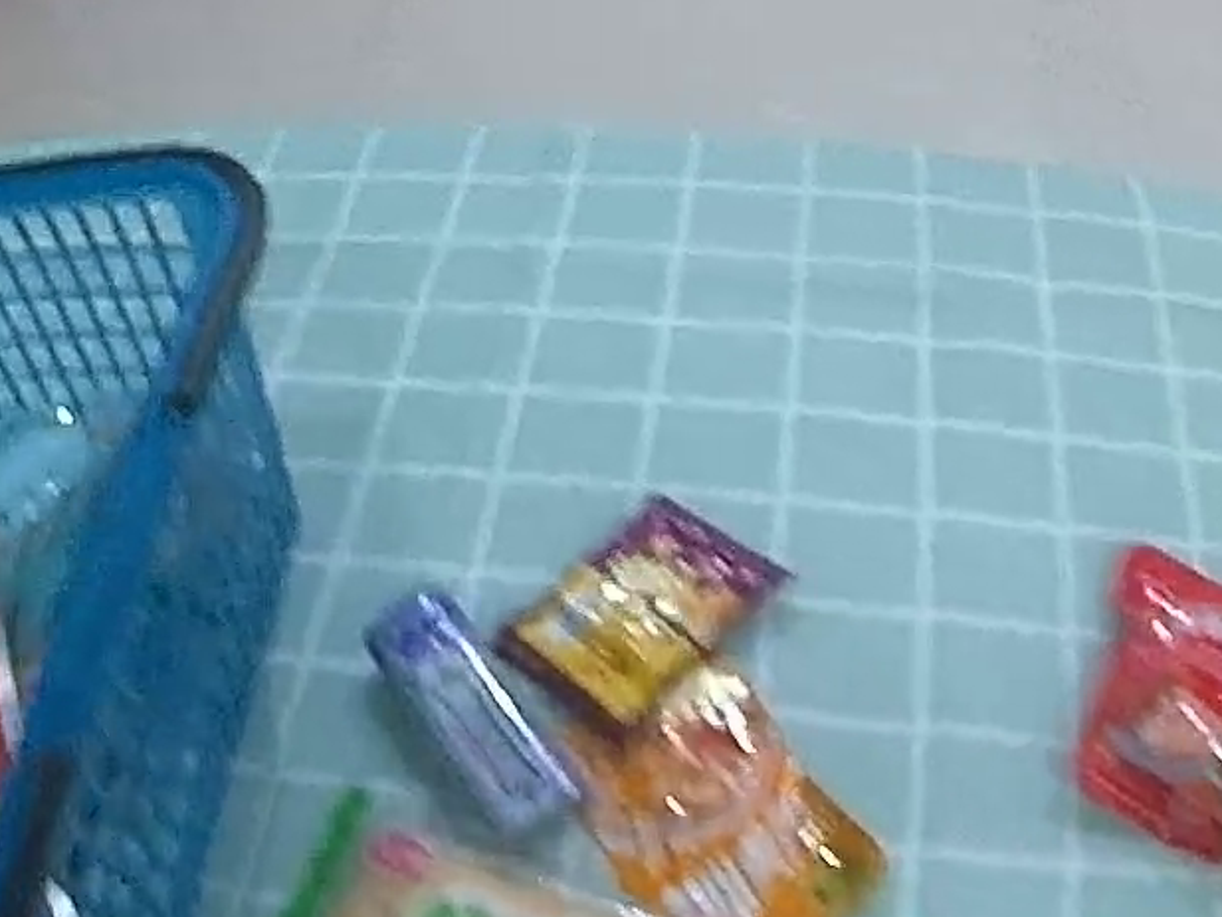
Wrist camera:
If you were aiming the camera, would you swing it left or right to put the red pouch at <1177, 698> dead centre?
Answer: right
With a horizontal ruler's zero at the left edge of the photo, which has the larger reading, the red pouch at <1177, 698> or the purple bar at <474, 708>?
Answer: the red pouch
